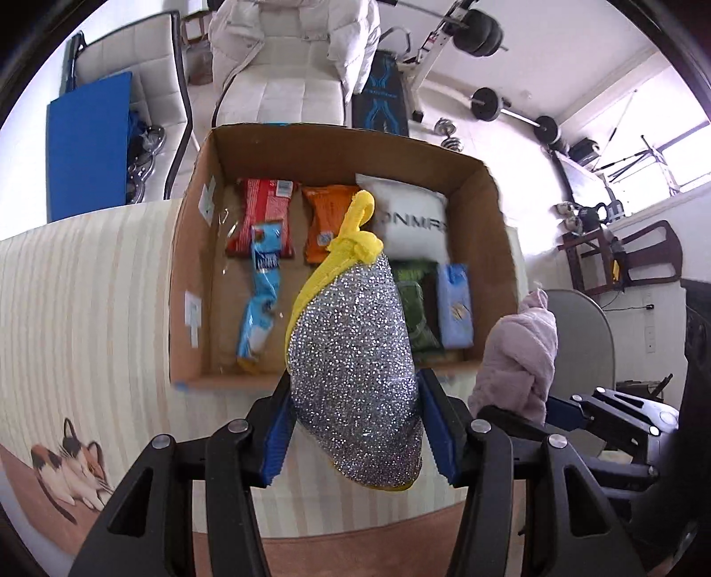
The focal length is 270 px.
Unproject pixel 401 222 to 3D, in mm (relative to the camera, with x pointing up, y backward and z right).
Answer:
(87, -295, 50)

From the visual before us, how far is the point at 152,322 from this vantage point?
10.40 inches

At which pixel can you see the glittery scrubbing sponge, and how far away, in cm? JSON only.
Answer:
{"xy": [356, 369], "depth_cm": 9.6}

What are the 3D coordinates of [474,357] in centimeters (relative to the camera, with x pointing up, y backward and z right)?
(-7.5, -32.4, 15.2)

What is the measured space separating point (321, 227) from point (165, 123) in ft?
2.60

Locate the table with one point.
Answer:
(80,302)

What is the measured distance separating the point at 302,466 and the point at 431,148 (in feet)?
1.34

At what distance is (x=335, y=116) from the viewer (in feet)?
2.41

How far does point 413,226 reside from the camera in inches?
11.77

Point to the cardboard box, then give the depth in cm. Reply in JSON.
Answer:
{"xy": [495, 214], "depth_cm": 29.2}

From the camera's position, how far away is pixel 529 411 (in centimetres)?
13.8

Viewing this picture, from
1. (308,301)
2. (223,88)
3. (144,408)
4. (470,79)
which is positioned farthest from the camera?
(470,79)

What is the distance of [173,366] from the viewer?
0.570 feet

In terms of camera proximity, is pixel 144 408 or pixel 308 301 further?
pixel 144 408

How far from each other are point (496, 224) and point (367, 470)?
30.3 cm

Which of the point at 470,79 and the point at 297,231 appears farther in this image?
the point at 470,79

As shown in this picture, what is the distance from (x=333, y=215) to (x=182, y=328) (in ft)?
0.66

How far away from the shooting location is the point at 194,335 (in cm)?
22.8

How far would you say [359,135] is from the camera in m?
0.26

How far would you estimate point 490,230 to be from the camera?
0.991 feet
